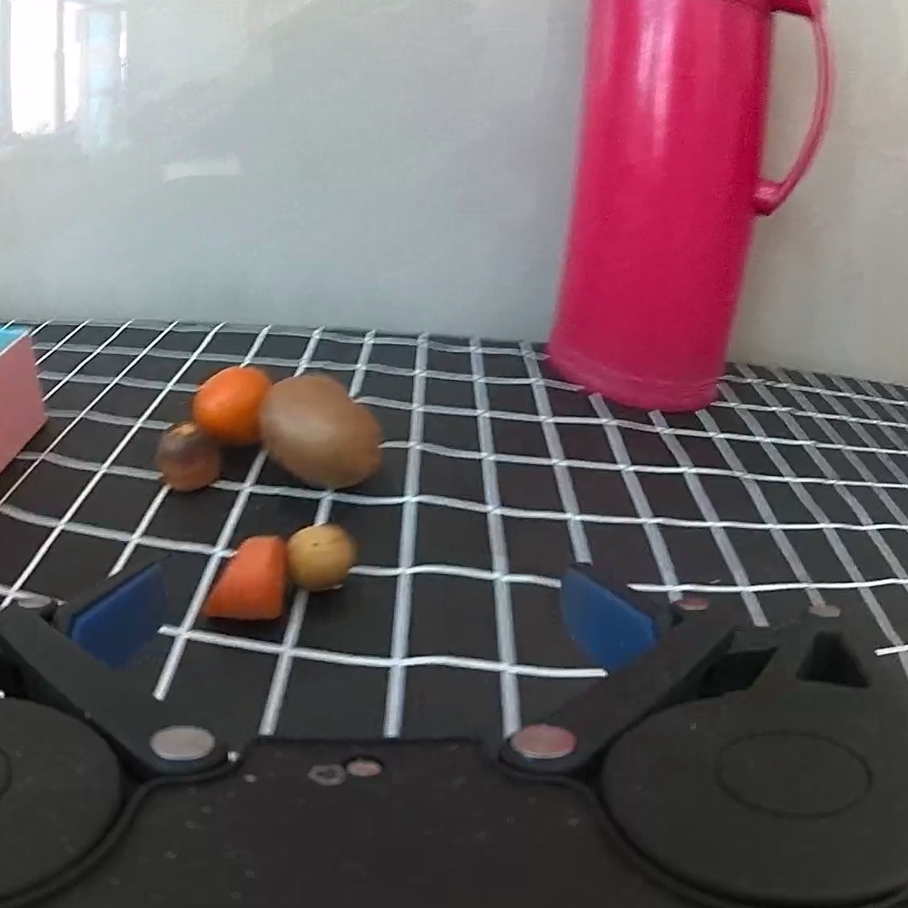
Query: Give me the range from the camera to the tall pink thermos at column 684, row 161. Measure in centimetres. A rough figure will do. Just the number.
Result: 31
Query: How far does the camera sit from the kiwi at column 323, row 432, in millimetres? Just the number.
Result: 269
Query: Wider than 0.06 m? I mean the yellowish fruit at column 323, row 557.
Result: no
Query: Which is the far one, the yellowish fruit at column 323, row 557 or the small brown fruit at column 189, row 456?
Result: small brown fruit
